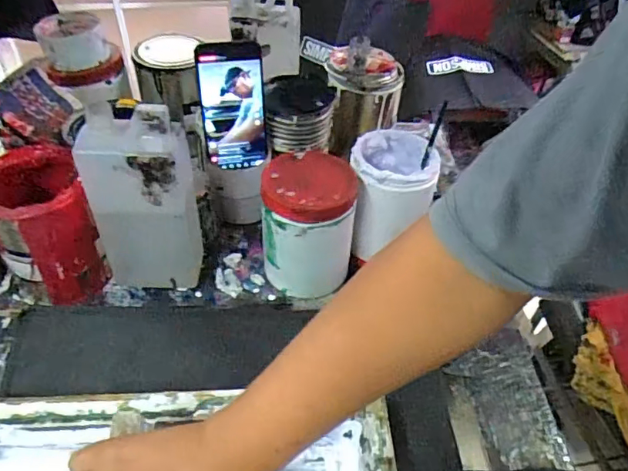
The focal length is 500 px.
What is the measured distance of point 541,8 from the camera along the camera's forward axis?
1.84 metres

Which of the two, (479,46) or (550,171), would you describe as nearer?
(550,171)

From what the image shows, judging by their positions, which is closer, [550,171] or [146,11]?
[550,171]

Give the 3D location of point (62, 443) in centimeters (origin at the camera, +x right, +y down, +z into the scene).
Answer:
(-22.8, 18.8, 46.5)

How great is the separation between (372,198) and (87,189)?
0.956 ft

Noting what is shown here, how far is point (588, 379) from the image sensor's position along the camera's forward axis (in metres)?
0.77

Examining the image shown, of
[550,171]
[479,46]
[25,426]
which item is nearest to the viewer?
[550,171]

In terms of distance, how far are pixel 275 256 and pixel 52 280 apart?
0.24 metres

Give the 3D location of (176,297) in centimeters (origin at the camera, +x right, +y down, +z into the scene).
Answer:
(-15.9, 7.2, 58.8)

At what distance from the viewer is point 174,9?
2.10 meters

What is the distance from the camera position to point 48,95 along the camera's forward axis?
60.2 cm

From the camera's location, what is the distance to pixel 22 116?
22.84 inches

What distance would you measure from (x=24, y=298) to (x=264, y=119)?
13.63 inches

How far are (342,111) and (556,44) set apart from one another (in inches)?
60.10

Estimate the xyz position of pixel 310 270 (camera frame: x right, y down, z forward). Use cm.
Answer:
(-0.4, 3.9, 56.0)

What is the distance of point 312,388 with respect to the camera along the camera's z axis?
1.090 ft

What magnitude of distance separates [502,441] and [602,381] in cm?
34.6

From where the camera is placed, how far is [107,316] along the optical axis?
1.834ft

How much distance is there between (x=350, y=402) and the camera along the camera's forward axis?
0.34m

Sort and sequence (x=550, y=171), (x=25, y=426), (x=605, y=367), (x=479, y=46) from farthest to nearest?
(x=479, y=46) > (x=605, y=367) > (x=25, y=426) > (x=550, y=171)

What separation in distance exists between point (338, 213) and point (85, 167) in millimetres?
244

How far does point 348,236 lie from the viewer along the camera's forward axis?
21.30 inches

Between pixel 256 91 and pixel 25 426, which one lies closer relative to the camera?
pixel 25 426
